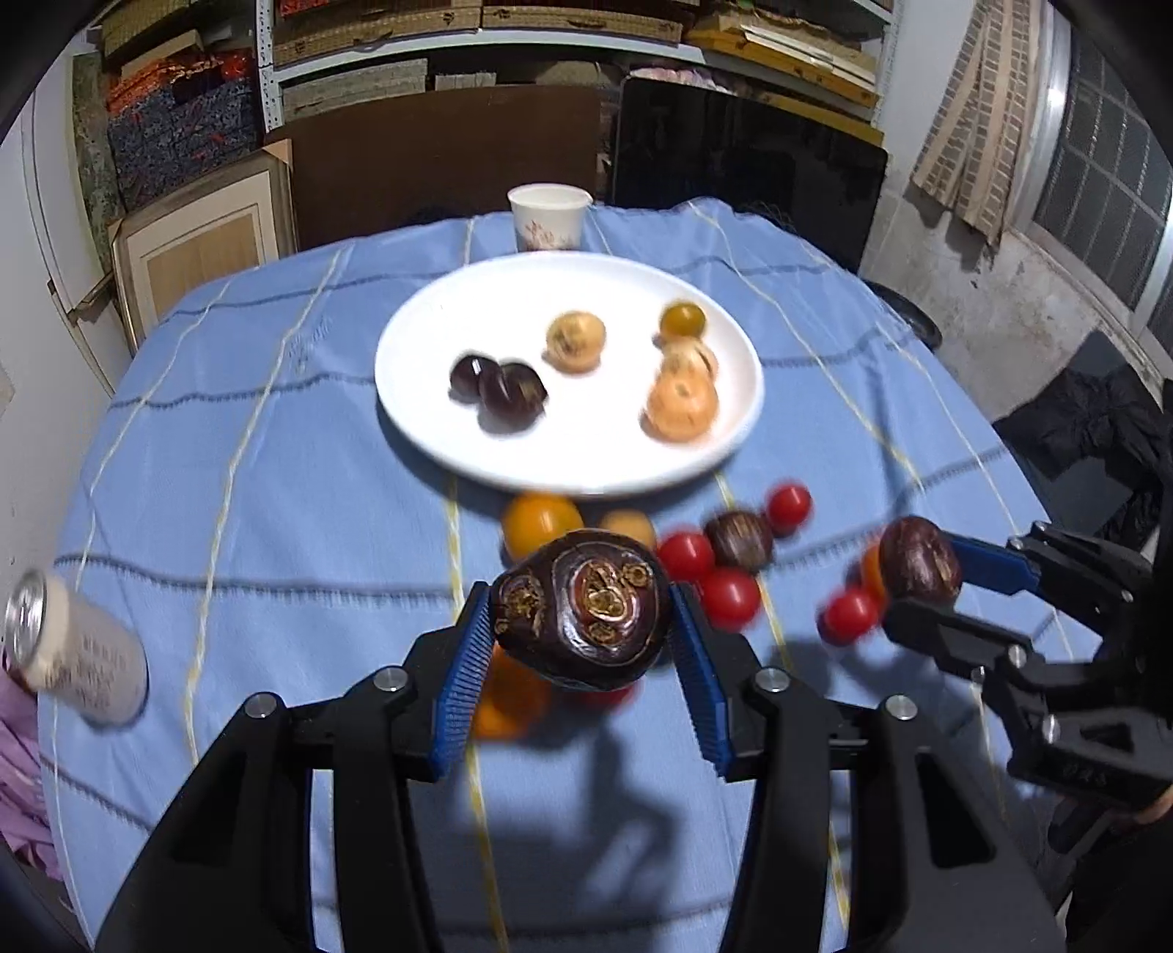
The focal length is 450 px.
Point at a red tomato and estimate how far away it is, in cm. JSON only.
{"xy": [686, 554], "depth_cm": 20.2}
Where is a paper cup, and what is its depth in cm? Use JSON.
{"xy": [548, 213], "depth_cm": 32.7}
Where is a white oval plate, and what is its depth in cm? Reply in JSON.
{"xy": [588, 445], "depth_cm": 26.3}
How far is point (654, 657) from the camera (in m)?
0.107
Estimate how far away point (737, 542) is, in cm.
21.3
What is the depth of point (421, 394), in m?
0.270
